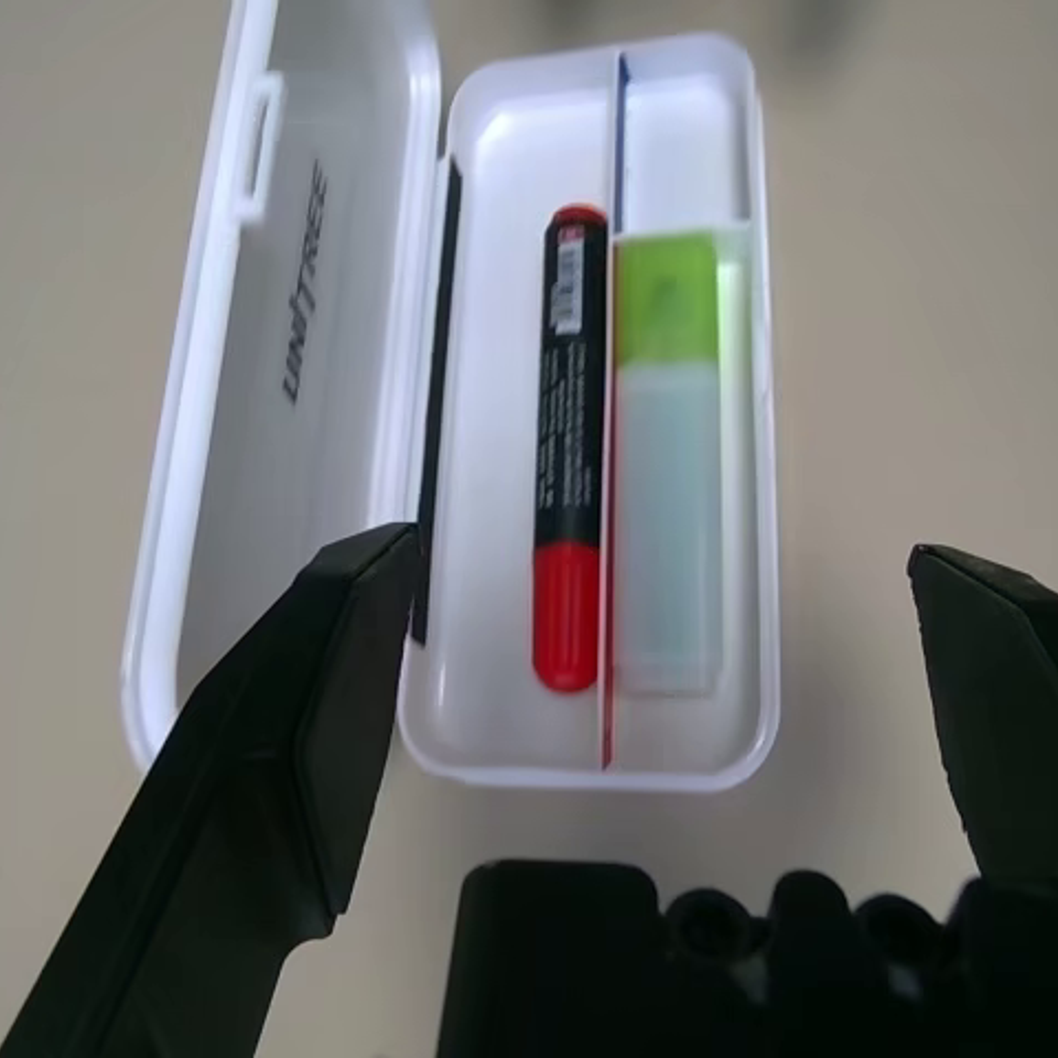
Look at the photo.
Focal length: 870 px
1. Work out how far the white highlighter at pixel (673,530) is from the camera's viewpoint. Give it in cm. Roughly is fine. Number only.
21
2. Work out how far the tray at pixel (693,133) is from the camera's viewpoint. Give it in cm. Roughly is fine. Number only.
25
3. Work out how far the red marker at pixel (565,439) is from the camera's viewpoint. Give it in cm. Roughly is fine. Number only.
21
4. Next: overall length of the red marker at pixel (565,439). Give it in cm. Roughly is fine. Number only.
13
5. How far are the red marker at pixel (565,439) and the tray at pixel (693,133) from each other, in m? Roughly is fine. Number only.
0.10
